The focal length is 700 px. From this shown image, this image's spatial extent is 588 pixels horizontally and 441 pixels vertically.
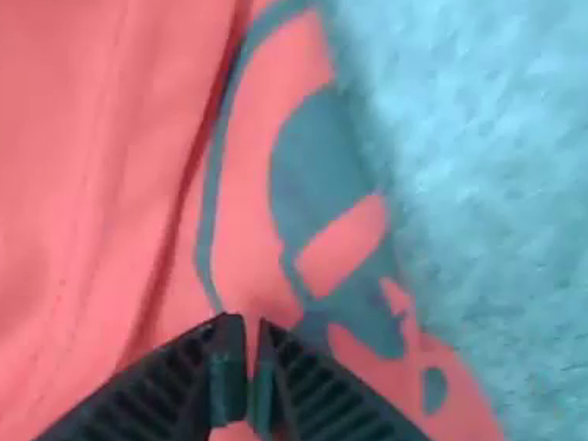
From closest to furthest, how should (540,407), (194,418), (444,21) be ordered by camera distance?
(194,418) → (444,21) → (540,407)

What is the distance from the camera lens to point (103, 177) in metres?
0.132

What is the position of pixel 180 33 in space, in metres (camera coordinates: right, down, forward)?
(-0.020, -0.033, 0.125)

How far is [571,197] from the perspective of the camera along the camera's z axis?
148mm

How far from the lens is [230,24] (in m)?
0.126

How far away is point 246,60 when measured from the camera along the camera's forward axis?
0.418 ft

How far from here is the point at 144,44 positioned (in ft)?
0.410

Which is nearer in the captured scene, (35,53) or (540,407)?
(35,53)

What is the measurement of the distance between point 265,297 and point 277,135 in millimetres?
31

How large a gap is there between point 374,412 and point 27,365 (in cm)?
7.5

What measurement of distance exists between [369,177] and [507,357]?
0.056 meters

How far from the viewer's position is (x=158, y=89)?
0.419 feet

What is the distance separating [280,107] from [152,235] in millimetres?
36

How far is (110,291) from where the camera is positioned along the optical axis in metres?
0.139

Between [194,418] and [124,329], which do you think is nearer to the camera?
[194,418]

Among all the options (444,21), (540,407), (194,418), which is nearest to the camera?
(194,418)

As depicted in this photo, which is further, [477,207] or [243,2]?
[477,207]

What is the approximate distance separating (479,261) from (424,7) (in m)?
0.054

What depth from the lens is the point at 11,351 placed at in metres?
0.141

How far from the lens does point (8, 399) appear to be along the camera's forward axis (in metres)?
0.142

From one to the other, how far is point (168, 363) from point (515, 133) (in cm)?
8.1

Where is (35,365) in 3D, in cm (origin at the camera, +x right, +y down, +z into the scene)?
(-5.2, 2.9, 14.1)

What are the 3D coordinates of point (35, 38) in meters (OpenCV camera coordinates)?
(-0.046, -0.032, 0.126)
